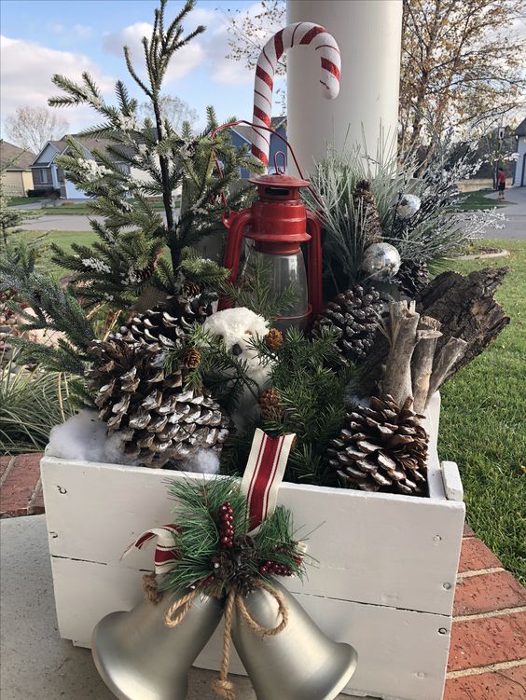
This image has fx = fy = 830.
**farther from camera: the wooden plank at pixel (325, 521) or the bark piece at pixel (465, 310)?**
the bark piece

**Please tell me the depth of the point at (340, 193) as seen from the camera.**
1098 mm

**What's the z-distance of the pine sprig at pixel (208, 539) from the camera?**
798 mm

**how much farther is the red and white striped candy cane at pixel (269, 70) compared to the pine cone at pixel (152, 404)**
279 mm

